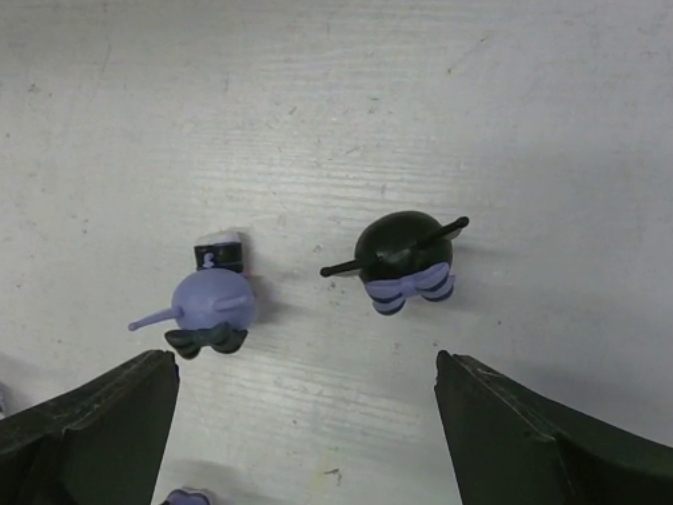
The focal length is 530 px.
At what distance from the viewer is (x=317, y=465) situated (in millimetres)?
238

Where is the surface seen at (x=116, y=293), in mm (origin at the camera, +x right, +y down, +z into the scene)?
(-111, 21, 259)

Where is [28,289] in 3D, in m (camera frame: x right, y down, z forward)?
(-0.164, 0.019, 0.269)

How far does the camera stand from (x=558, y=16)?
0.728ft

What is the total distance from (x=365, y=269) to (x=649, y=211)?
0.387 feet

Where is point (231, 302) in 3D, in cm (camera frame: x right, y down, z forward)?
(-4.3, 2.0, 21.1)

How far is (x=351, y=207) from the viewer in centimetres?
23.7

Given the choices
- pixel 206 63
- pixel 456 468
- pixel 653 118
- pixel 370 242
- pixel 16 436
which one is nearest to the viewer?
pixel 16 436

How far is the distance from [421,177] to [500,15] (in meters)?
0.074

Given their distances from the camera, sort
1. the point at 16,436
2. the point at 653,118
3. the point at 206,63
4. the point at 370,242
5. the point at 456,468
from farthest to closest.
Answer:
the point at 206,63, the point at 653,118, the point at 370,242, the point at 456,468, the point at 16,436

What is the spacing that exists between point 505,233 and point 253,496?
16.7 centimetres

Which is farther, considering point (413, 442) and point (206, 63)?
point (206, 63)

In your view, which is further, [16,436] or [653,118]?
[653,118]

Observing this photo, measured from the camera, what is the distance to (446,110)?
0.753ft

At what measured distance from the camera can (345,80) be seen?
238mm

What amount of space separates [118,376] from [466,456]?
0.257 ft

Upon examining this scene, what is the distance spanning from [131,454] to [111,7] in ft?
0.784

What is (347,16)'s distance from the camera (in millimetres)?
239

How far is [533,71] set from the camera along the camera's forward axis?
0.223 m

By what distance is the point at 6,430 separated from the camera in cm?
7.9

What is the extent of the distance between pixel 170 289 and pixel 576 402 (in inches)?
7.40

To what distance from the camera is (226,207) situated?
9.76 inches

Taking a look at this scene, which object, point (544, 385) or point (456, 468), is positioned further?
point (544, 385)
